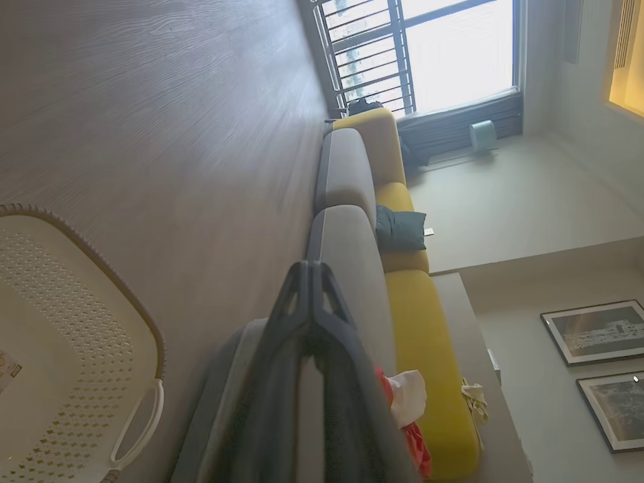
Tell me the distance from the camera to pixel x=163, y=151. I need it in cm. A rough figure will do. Say it as you would aloud.
seventy-five centimetres
Tell me the distance from the camera to pixel x=404, y=64. I need it in cm. A rough figure will do. Say it as you would aloud.
three hundred twelve centimetres
Tell me the distance from the camera to pixel x=569, y=121. I need it in cm. A rough figure will do. Say it as you would aloud.
two hundred seventy-one centimetres
Tell me the distance from the camera to pixel x=296, y=101. I need it in cm. A rough figure will do. Say it as you would aloud.
two hundred five centimetres
Tell me the distance from the camera to pixel x=156, y=231. I need it in cm. A rough figure will do. Say it as you would aloud.
sixty-eight centimetres
Tell me the distance from the camera to pixel x=416, y=52. I need it in cm. A rough figure will do. Say it as you would aloud.
three hundred five centimetres
Depth estimate for pixel x=323, y=102, please. I need it in cm. A rough figure will do. Say it as you would aloud.
two hundred ninety-nine centimetres
